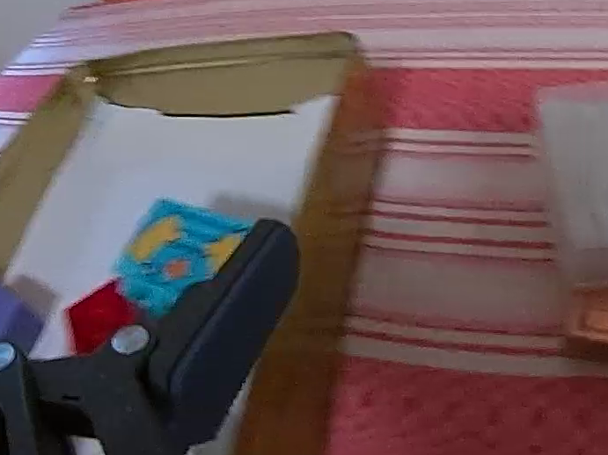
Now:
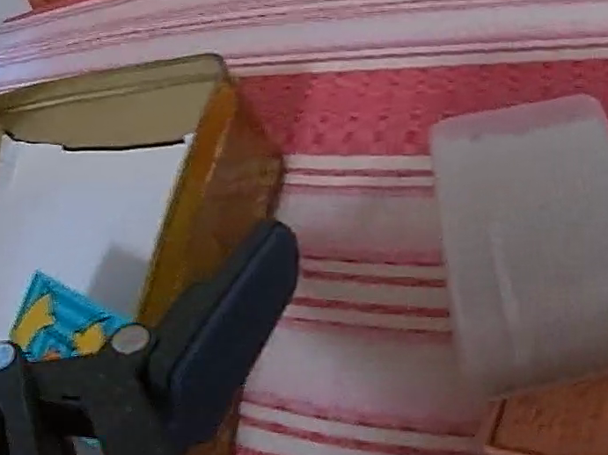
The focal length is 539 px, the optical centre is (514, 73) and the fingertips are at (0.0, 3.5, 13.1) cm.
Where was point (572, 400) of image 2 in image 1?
out of view
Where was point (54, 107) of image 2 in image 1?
[164, 73]
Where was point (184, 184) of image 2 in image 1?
[330, 135]
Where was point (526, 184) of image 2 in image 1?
out of view
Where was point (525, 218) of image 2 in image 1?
[607, 165]
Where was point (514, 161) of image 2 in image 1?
[600, 123]
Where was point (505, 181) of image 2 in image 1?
[594, 135]
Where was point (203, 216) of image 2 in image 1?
[335, 167]
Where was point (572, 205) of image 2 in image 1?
out of view
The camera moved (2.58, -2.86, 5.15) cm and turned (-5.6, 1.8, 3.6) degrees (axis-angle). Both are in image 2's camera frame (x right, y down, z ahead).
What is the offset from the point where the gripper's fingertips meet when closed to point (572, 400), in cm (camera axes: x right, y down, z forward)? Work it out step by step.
In image 1: out of view, so can't triangulate
Depth ≈ 11.7 cm
Right of the camera ≈ 1.5 cm
Down from the camera ≈ 8.2 cm
From the fingertips = (right, down, depth) - fingertips = (1.5, 8.2, 11.7) - (0.0, 3.5, 13.1) = (1.5, 4.7, -1.4) cm
Is that point where the fingertips would close? no
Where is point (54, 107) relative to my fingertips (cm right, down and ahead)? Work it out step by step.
In image 1: (164, 73)
Lens distortion: too large to triangulate
Depth ≈ 19.7 cm
Right of the camera ≈ -23.1 cm
Down from the camera ≈ 1.7 cm
From the fingertips = (right, down, depth) - fingertips = (-23.1, 1.7, 19.7) - (0.0, 3.5, 13.1) = (-23.1, -1.8, 6.6) cm
Is that point where the fingertips would close? no
